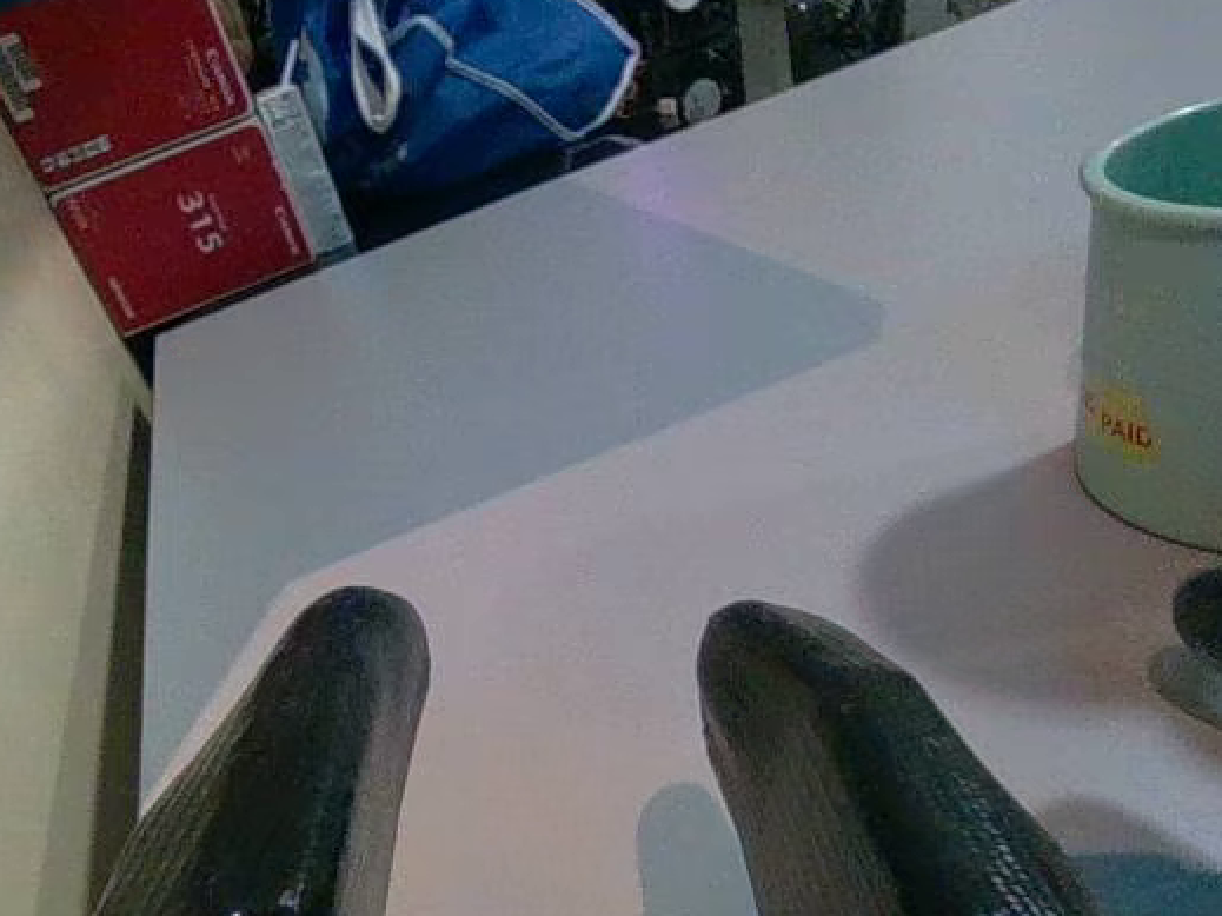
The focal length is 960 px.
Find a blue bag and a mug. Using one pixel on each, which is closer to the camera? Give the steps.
Blue bag: pixel (439, 83), depth ≈ 73.0 cm
Mug: pixel (1154, 448), depth ≈ 21.7 cm
Compare the depths: 21.7 < 73.0
Closer: mug
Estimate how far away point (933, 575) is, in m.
0.245
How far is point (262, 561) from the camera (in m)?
0.356
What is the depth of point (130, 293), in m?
0.683
